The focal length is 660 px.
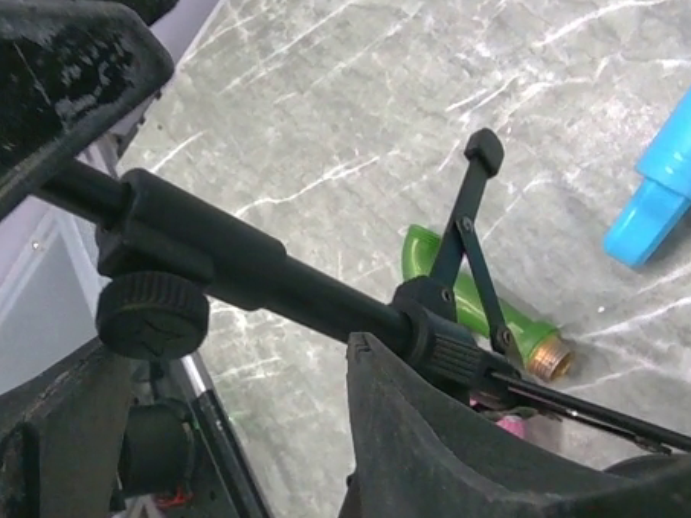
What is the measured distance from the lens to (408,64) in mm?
396

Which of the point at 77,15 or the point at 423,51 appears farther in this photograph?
the point at 423,51

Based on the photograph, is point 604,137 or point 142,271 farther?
point 604,137

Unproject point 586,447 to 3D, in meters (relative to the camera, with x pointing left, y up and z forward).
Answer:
(-0.110, -0.087, 0.321)

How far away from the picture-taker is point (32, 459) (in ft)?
0.258

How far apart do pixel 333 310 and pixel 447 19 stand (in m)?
0.265

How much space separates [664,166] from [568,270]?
0.068 meters

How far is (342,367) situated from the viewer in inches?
16.10

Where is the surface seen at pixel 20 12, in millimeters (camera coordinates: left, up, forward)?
(43, 32, 82)

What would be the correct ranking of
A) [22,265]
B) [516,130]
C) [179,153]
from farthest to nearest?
[22,265], [179,153], [516,130]

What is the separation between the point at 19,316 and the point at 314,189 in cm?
40.8

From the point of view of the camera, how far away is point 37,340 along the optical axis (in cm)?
63.0

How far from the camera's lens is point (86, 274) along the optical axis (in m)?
0.583

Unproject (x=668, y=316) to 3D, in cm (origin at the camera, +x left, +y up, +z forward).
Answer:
(-13.8, -2.5, 30.5)

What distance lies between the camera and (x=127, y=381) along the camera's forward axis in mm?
132

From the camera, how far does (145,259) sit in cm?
13.0

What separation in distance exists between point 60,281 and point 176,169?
0.188m

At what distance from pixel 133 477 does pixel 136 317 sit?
1.126 ft

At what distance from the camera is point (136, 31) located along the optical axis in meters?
0.088

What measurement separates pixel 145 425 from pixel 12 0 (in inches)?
15.72

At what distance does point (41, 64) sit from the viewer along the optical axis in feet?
0.284

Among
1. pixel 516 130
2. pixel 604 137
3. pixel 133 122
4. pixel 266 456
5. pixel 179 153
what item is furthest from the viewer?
pixel 133 122

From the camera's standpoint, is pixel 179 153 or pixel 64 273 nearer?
pixel 179 153
